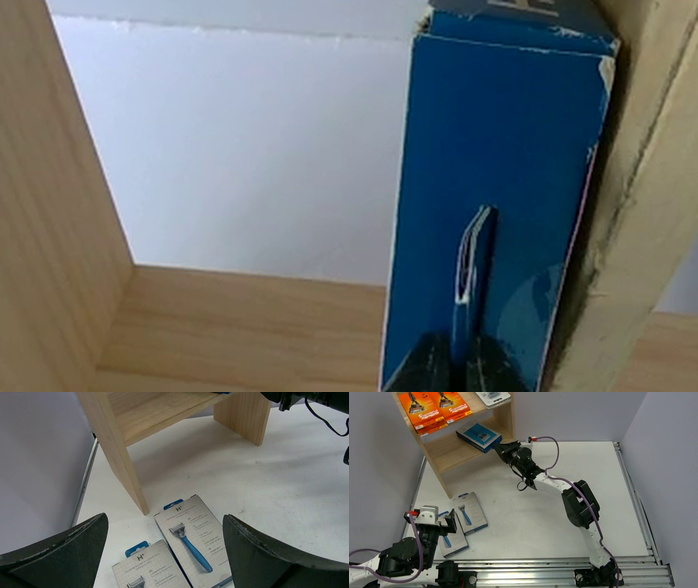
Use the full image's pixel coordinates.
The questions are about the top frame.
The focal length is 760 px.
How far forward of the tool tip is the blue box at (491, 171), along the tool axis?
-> 0.011 meters
